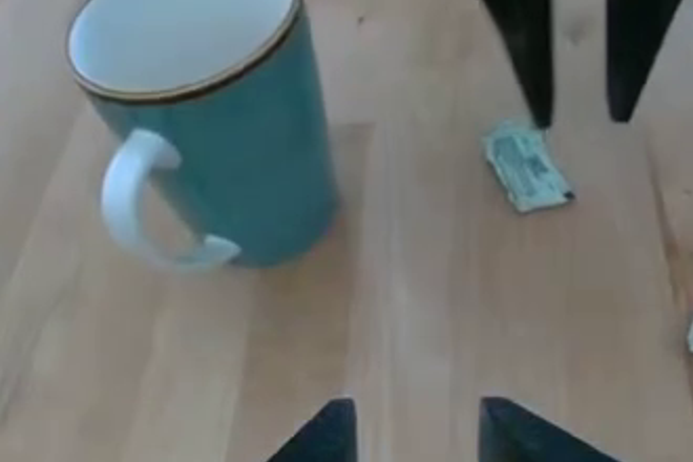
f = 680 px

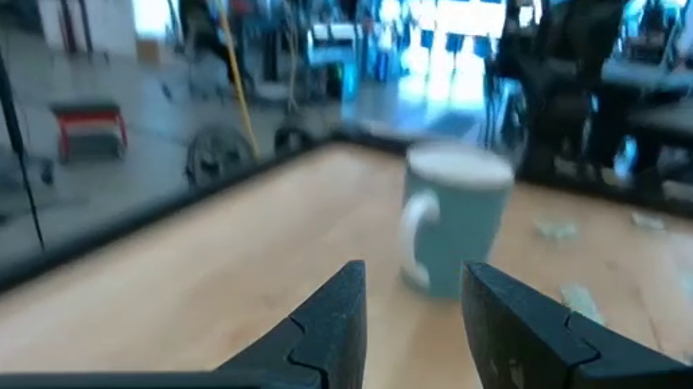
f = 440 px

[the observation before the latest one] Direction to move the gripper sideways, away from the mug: right.
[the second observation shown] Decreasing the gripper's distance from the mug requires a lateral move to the right.
